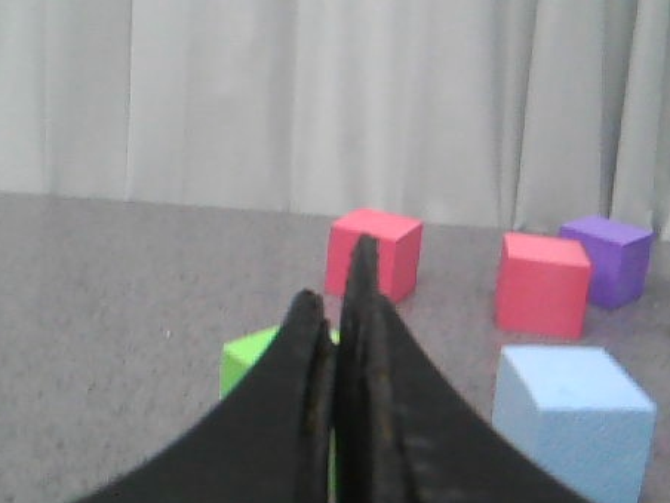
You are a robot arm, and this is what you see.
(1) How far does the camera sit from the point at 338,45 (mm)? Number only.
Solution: 773
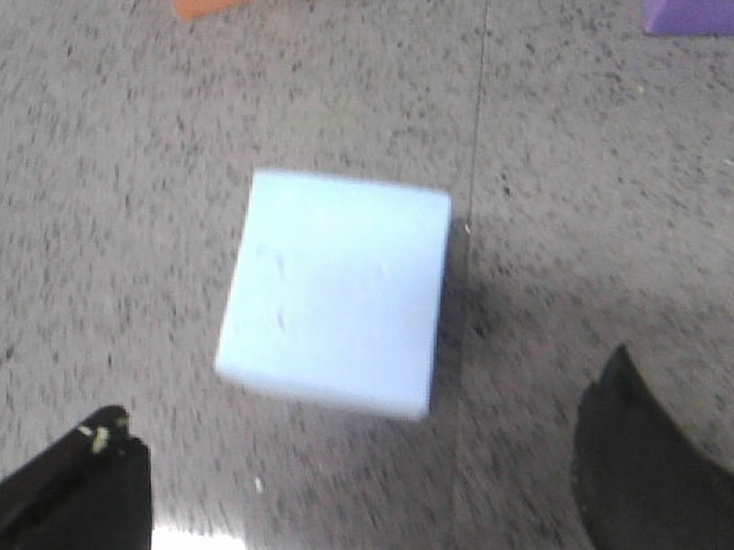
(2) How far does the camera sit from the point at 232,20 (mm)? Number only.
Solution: 276
